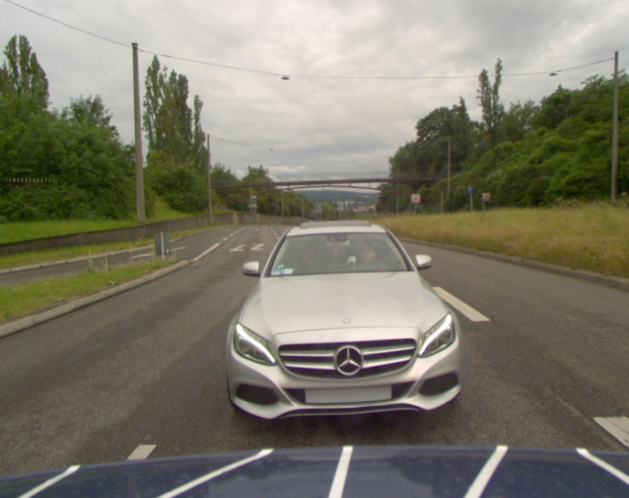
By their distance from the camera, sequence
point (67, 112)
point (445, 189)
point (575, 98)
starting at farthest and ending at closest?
point (445, 189), point (575, 98), point (67, 112)

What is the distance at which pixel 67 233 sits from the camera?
23.4 metres

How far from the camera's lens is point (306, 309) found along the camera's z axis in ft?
12.5

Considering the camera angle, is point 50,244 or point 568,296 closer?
point 568,296

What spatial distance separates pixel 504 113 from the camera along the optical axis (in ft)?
223

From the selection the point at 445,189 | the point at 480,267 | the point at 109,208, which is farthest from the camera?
the point at 445,189

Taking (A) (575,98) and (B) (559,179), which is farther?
(A) (575,98)

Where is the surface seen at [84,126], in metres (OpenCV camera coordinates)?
(-15.04, -8.15, 30.96)

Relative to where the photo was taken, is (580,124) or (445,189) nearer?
(580,124)

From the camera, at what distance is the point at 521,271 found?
11.4 meters

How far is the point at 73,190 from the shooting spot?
2985 cm

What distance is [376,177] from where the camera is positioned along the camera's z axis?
74.7 metres

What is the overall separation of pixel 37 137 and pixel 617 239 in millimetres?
32980

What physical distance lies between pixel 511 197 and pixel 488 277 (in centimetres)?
4041

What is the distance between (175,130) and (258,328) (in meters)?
75.3

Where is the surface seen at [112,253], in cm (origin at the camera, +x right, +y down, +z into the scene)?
(-949, 11, 2263)

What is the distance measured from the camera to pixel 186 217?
4343 centimetres

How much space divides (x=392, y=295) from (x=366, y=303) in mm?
380

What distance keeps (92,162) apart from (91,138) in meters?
1.59

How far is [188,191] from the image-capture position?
50.7 metres

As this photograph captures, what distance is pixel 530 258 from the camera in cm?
1218

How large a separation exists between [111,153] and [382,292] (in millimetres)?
32066

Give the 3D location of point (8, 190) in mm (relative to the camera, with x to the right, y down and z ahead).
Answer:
(-18444, -3694, 29168)
